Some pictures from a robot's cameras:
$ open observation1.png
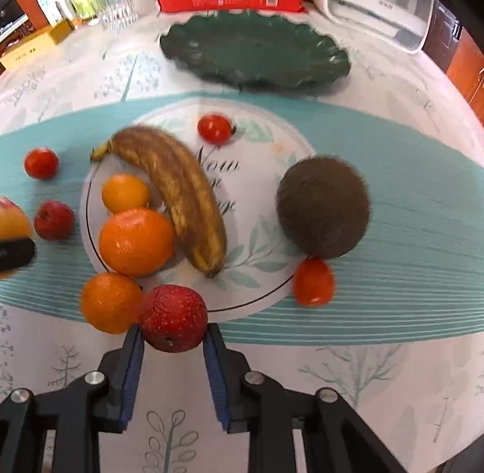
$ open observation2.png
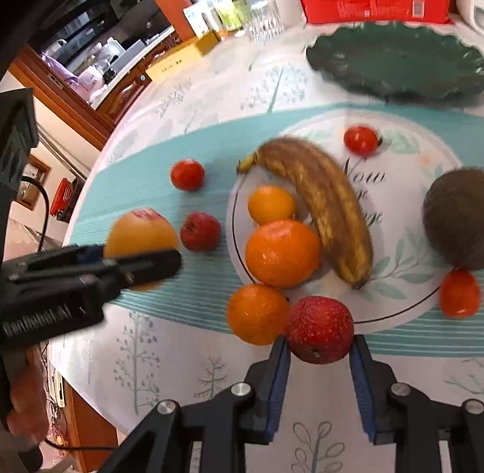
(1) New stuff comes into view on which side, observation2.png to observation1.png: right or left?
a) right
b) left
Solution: a
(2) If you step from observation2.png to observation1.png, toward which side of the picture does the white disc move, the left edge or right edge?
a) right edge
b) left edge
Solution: b
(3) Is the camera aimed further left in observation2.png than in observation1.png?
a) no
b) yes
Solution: b
